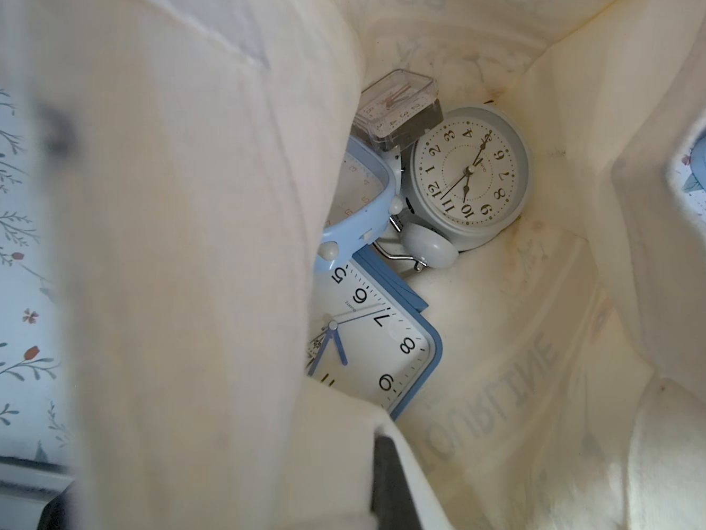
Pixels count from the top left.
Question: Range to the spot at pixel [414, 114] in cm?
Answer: 23.5

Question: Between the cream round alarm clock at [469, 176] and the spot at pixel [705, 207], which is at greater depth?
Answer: spot at pixel [705, 207]

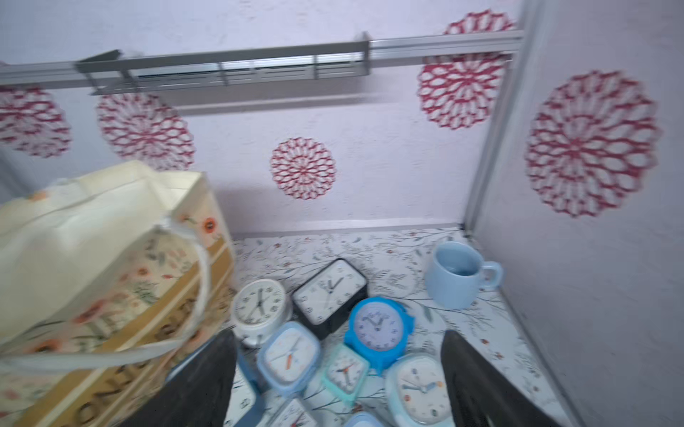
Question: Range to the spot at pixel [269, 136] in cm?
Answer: 57.9

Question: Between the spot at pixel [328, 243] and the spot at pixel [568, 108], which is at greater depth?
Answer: spot at pixel [328, 243]

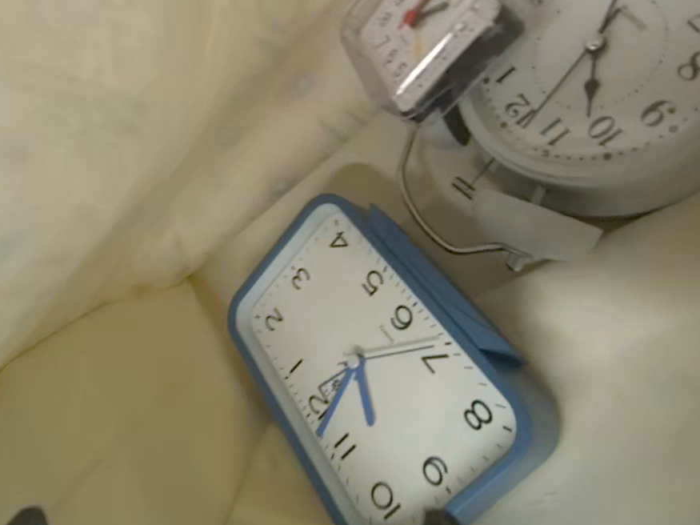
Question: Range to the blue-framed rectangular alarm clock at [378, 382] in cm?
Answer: 25.6

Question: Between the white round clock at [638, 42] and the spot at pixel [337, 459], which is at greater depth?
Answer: spot at pixel [337, 459]

